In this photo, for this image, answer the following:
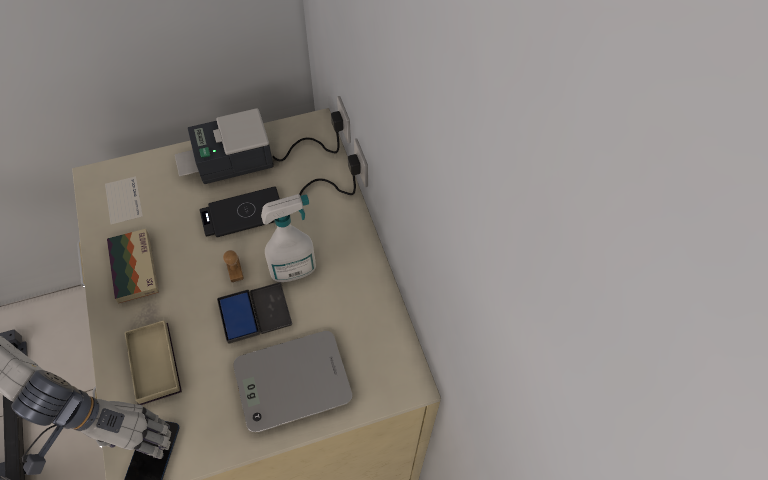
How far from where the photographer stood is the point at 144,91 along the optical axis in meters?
1.827

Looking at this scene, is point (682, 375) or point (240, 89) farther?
point (240, 89)

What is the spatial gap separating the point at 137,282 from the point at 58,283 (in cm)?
116.2

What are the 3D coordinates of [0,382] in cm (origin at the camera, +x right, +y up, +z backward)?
(-63.4, -23.5, -108.3)

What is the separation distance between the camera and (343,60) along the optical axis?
1.429 metres

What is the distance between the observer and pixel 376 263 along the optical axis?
1528mm

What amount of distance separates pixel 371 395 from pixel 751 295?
3.408 ft

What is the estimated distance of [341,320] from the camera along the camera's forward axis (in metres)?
1.451

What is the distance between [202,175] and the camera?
1.601m

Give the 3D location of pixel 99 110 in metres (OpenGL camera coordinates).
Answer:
(-0.794, 0.362, -1.831)

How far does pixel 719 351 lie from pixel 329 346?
102.9 centimetres

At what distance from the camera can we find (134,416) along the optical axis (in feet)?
3.834

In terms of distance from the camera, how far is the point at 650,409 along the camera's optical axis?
550 mm

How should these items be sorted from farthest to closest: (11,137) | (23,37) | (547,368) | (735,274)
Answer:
(11,137), (23,37), (547,368), (735,274)

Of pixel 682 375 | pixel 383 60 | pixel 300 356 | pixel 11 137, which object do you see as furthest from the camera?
pixel 11 137

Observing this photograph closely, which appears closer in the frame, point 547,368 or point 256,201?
point 547,368

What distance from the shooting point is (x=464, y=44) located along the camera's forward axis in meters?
0.732

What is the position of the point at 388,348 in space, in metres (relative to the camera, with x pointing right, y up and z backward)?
(0.010, -0.235, -1.418)

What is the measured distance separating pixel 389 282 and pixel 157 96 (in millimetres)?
898

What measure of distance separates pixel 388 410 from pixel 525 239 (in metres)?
0.739

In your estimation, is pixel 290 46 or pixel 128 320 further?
pixel 290 46

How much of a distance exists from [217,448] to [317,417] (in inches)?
8.06

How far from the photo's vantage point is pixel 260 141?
1581 millimetres
